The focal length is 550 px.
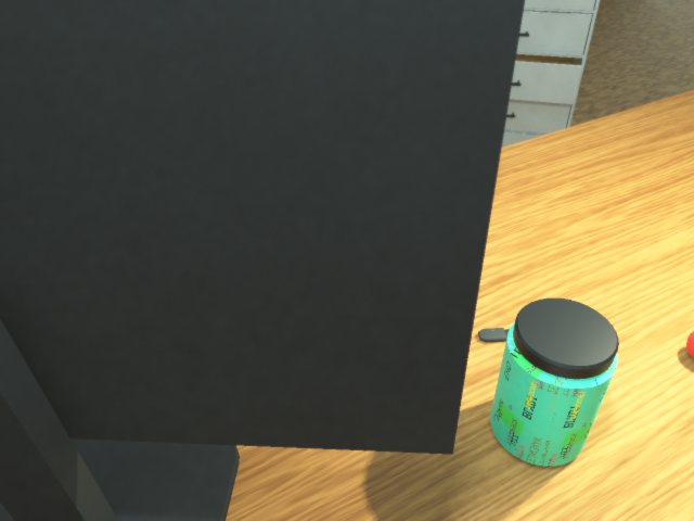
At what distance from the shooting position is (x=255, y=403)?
342mm

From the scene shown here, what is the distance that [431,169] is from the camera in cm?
23.4

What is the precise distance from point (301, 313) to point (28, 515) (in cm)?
27.9

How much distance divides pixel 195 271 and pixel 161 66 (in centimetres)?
10.3

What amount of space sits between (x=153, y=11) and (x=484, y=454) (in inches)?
17.82

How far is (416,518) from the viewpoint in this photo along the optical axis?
0.463 m

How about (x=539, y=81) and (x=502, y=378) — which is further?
(x=539, y=81)

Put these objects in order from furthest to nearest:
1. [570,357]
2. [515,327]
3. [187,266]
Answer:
[515,327]
[570,357]
[187,266]

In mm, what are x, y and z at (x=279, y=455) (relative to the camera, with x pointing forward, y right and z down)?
(513, -63, 181)

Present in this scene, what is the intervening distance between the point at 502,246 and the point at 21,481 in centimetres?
59.7

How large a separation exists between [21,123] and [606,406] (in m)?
0.541

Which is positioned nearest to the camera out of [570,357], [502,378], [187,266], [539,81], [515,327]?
[187,266]

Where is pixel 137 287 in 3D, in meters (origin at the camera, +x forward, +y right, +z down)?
(0.287, -0.109, 0.014)

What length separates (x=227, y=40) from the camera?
20.5 centimetres

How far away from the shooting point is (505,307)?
2.159ft

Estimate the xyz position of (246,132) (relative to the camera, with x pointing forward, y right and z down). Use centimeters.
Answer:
(22.8, -4.1, -5.3)

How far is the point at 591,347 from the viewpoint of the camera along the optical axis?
1.405 feet

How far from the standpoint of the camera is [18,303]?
0.300 meters

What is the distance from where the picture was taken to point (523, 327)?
0.448 metres

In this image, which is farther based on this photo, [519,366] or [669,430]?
[669,430]

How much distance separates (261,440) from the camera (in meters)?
0.367

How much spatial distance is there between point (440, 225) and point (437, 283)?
3.5cm

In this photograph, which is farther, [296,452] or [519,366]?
[296,452]
